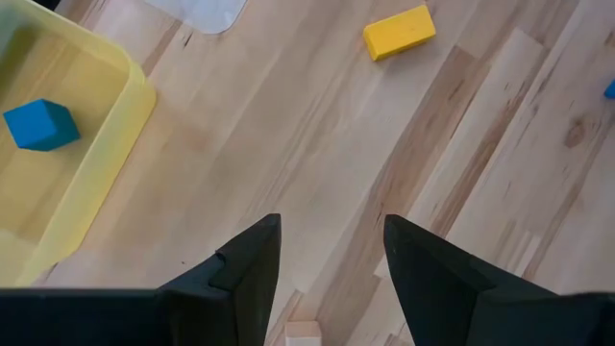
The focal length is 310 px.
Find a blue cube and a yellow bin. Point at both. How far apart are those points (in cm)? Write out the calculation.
Blue cube: pixel (41, 126), depth ≈ 23.2 cm
Yellow bin: pixel (126, 96), depth ≈ 21.2 cm
Difference in the image plane ≈ 7.8 cm
Depth difference = 23.2 − 21.2 = 2.0 cm
Straight-line distance = √(difference in the image plane² + depth difference²) = √(7.8² + 2.0²) = 8.1 cm
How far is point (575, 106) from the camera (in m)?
0.306
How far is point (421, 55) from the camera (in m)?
0.292
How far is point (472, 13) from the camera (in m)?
0.297
